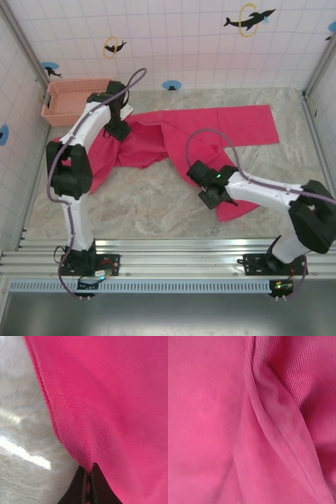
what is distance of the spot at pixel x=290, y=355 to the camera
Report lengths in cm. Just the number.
15.9
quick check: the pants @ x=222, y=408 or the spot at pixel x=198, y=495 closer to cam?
pants @ x=222, y=408
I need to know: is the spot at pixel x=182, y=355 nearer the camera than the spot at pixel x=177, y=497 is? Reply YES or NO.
YES
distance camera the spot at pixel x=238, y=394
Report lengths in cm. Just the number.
20.4
